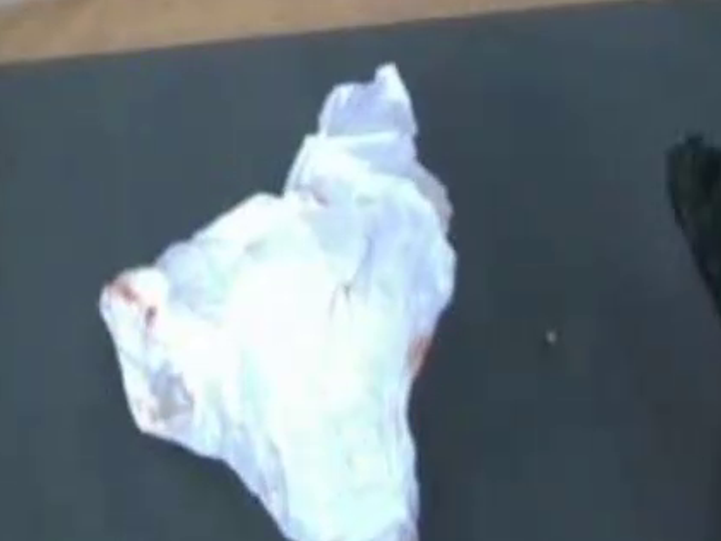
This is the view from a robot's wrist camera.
### Distance from camera: which is greater, the point at 206,300 or the point at 124,12?
the point at 124,12

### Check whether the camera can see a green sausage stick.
no

### Where in the image can you see the crumpled white tissue?
291,329

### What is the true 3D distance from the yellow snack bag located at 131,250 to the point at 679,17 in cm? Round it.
yellow snack bag not visible

